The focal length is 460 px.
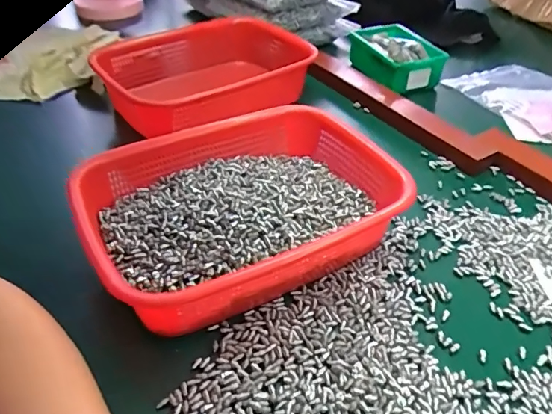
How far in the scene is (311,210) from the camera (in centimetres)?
45.5

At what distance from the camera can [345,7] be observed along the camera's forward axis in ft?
2.821

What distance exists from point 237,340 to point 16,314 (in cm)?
16.2

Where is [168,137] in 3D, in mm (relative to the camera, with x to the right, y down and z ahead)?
(-111, -72, 481)

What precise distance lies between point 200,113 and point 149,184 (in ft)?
0.475

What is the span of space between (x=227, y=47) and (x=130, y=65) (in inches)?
6.58

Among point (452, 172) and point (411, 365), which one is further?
point (452, 172)

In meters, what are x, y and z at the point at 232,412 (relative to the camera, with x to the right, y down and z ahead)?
(-0.031, 0.145, 0.329)

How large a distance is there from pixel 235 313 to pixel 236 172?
162 millimetres

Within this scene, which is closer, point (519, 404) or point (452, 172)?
point (519, 404)

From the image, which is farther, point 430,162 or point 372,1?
point 372,1

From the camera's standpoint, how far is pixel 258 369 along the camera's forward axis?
0.357 meters

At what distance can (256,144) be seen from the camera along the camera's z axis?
52.6cm

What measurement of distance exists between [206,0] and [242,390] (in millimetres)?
780

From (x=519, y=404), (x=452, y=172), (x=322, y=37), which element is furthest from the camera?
(x=322, y=37)

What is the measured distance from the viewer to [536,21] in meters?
0.940

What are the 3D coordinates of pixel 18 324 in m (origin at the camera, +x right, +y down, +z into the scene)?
(-0.176, 0.080, 0.317)

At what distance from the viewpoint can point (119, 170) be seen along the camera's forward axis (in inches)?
18.27

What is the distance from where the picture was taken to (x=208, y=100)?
1.863 ft

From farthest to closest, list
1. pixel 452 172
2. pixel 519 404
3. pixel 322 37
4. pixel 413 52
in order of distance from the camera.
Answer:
pixel 322 37 → pixel 413 52 → pixel 452 172 → pixel 519 404

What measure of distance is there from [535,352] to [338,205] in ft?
0.690

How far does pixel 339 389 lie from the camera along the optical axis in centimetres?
34.3

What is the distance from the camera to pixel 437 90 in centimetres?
73.2
